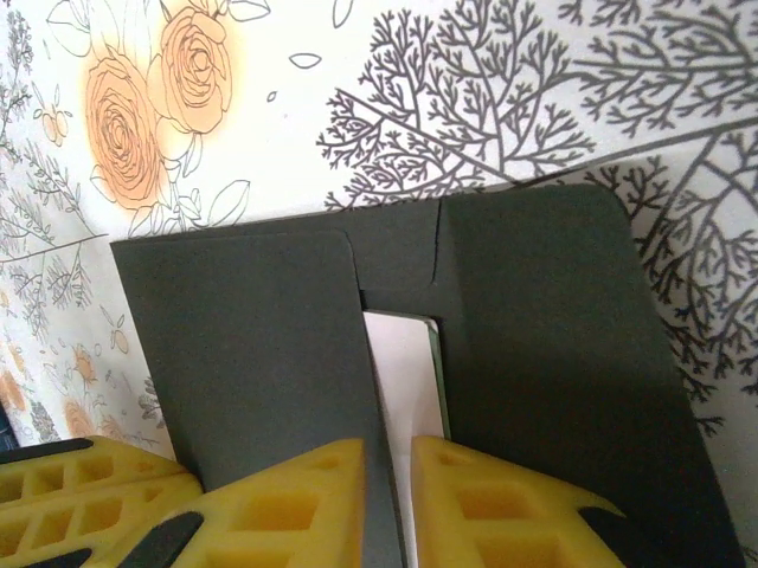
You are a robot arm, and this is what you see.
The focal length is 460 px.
Q1. Estimate the distance from the fingertips to the black envelope seen at (564, 389).
A1. approx 4.1 cm

